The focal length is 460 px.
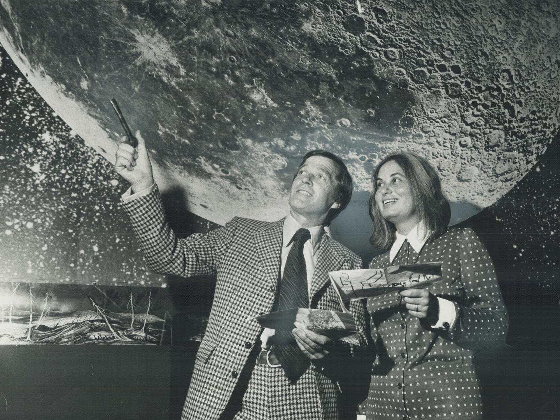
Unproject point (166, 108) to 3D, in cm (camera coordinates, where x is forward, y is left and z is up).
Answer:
(210, 52, 46)

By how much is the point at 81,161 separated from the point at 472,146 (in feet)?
5.94

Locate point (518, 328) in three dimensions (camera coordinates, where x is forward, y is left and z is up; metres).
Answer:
(2.12, -1.11, -0.55)

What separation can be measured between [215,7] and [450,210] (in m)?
1.41

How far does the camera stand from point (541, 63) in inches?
85.9

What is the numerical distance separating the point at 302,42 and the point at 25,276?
1.58 m

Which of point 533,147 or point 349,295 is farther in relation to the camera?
point 533,147

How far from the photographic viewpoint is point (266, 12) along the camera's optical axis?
2122mm

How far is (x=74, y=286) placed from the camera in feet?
6.39

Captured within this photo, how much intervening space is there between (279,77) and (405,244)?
96cm

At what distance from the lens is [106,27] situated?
2.07 metres

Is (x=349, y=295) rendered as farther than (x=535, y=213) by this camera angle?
No

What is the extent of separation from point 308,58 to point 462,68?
730mm

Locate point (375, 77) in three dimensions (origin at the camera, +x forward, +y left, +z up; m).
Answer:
(2.13, -0.45, 0.62)

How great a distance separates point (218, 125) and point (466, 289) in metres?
1.28

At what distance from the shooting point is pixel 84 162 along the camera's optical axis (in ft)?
6.72

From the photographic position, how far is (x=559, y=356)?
6.86 feet

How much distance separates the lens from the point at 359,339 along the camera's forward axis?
1.78m

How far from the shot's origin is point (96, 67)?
2.06 meters

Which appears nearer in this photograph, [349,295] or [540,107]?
[349,295]

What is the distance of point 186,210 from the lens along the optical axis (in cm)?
212
